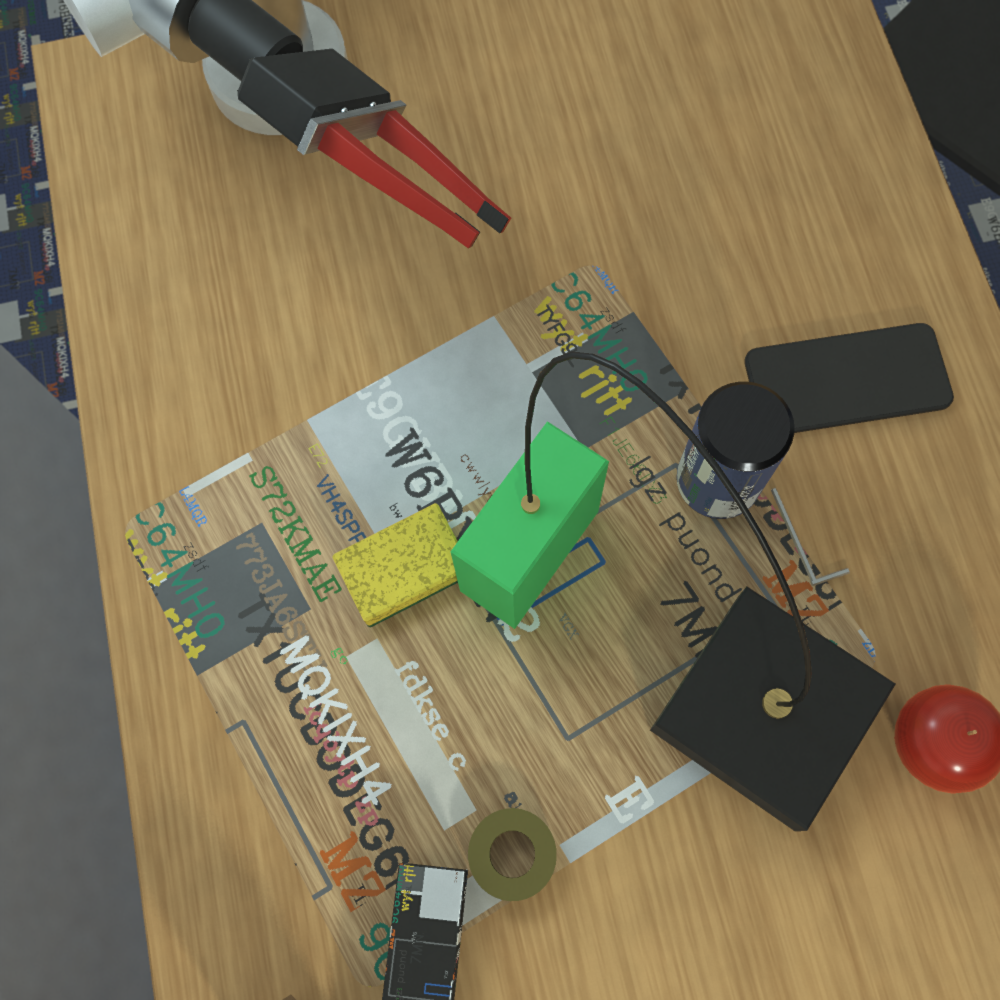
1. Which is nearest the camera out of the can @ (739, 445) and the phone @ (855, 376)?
the can
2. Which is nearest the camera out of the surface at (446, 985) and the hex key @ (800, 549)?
the surface at (446, 985)
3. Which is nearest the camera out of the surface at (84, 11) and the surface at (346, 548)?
the surface at (84, 11)
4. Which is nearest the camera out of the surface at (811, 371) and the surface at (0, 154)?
the surface at (811, 371)
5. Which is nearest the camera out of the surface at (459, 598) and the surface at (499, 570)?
the surface at (499, 570)
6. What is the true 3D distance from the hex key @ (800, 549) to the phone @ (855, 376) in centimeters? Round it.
15 cm
